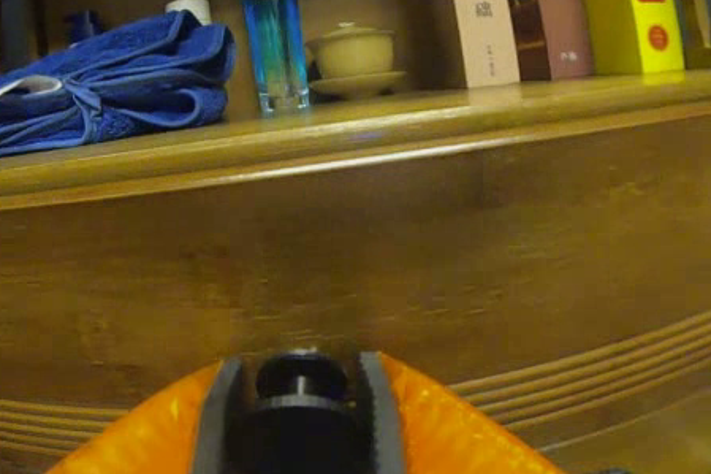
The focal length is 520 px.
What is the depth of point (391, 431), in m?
0.106
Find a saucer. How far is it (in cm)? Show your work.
Pixel: (360, 86)
Opposite edges: (313, 91), (399, 81)
Span in pixels = √((399 - 313)² + (91 - 81)²) = 87 px
Actual span ≈ 8.0 cm
Depth = focal length · actual span / span in pixels = 520 · 8.0 / 87 = 47.8 cm
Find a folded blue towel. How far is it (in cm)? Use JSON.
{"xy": [91, 91], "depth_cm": 27.9}
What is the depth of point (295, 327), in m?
0.170
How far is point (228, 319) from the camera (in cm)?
17.1
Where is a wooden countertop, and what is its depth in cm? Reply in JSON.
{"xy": [469, 114], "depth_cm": 16.9}
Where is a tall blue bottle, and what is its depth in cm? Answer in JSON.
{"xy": [273, 27], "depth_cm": 47.8}
